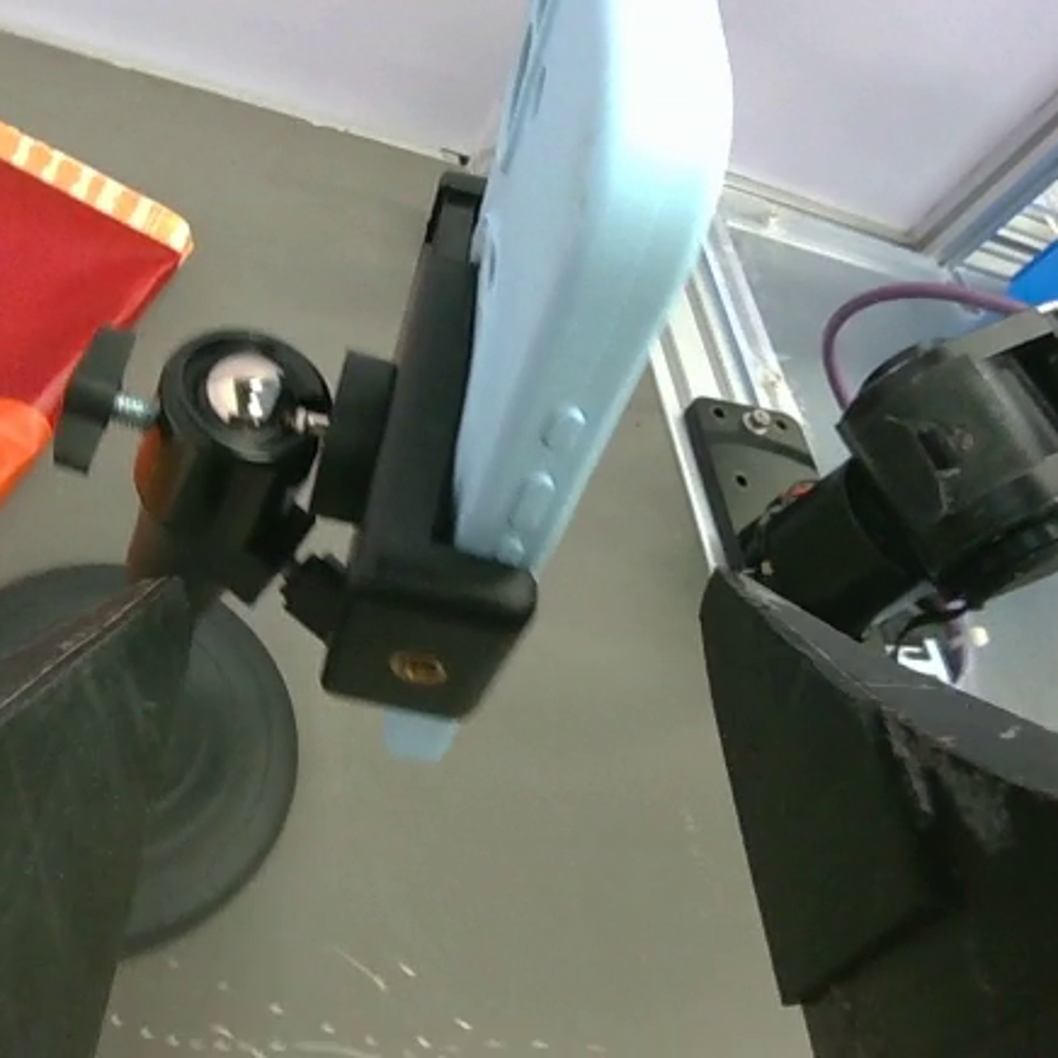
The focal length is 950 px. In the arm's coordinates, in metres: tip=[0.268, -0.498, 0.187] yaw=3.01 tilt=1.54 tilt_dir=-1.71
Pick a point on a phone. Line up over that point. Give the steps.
Phone: at (612, 137)
Going straight down, the gripper lands at: (246, 865)
Error right in the image ~ -0.016 m, after correcting for the viewing angle (in raw pixels, the point is right of the landing spot)
Error up in the image ~ -0.006 m, after correcting for the viewing angle (in raw pixels, the point is above the landing spot)
Image right, in the arm's axes = (cos(yaw), sin(yaw)) = (cos(3.01), sin(3.01)) = (-0.991, 0.131)
Image up, in the arm's axes = (-sin(yaw), cos(yaw)) = (-0.131, -0.991)
Move = error right * image right + error up * image up = -0.016 * (-0.991, 0.131) + (-0.006) * (-0.131, -0.991) = (0.017, 0.004) m
New position = tip + move = (0.268, -0.498) + (0.017, 0.004) = (0.285, -0.494) m
Length of the move = sqrt(0.017**2 + 0.004**2) = 0.017 m
Lined up before the move (within 0.02 m)? 0.017 < 0.02, so yes
